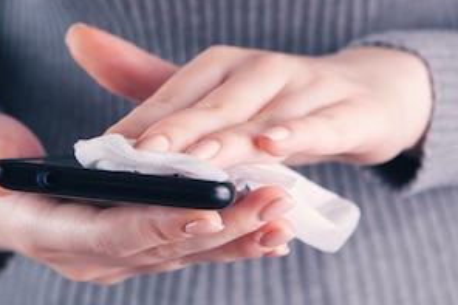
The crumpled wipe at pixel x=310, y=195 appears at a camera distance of 20.8 inches.
